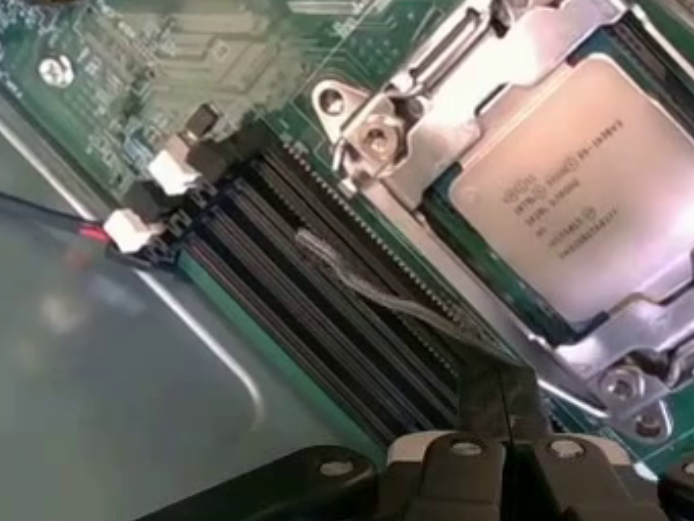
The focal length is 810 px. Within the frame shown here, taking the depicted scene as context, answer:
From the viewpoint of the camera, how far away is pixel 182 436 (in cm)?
18.2

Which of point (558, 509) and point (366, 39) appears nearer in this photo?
point (558, 509)

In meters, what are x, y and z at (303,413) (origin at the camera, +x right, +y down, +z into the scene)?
(-0.010, 0.037, 0.204)

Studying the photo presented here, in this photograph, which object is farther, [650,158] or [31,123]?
[31,123]

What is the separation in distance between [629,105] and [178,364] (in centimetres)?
11.6

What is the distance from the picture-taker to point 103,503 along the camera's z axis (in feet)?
0.54

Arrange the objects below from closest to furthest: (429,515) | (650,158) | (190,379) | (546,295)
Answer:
(429,515) → (650,158) → (546,295) → (190,379)

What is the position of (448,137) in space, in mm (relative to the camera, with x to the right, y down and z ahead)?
(19, -24, 152)

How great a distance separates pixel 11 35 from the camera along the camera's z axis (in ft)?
0.64

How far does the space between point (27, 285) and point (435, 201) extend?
3.49 inches

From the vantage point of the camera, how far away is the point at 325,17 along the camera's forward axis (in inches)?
6.29

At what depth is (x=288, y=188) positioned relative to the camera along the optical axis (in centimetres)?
17.7

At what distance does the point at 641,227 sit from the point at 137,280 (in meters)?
0.12

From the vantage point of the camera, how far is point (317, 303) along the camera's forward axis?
18.6 centimetres

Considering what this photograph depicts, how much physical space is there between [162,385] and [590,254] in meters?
0.10

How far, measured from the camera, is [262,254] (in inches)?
7.32

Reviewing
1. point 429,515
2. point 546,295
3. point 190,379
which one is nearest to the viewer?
point 429,515

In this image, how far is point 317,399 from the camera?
0.664ft

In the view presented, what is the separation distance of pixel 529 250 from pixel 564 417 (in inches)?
1.78

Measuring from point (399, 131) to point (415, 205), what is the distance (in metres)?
0.01

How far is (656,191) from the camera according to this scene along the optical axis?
139mm

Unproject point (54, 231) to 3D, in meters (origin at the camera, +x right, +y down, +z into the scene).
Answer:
(-0.066, -0.007, 0.191)

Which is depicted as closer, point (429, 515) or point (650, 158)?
point (429, 515)
